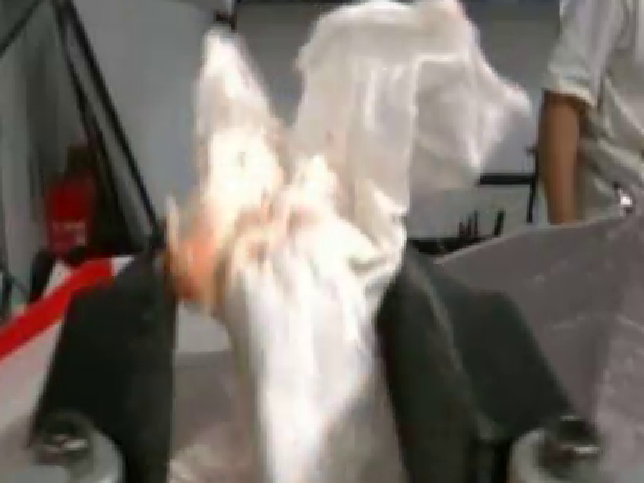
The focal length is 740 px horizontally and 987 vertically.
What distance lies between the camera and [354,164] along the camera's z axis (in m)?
0.12

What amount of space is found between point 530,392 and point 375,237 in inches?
1.25

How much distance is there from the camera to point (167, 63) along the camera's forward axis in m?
2.75

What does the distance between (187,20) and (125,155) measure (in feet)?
1.46

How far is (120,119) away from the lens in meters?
2.78

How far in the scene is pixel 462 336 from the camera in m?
0.10

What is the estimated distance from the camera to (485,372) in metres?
0.10

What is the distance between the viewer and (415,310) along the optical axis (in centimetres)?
11.1

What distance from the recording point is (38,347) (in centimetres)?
22.5

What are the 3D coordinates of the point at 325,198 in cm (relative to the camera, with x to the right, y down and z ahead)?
(0.0, -0.5, 11.5)

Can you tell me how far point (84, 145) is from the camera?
2.77 meters

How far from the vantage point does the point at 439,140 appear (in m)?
0.13

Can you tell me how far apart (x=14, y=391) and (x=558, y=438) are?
183 mm

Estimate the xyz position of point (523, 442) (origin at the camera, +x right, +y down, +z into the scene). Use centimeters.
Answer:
(2.2, 1.7, 8.7)

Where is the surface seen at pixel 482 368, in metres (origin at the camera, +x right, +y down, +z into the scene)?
(0.020, 0.012, 0.097)
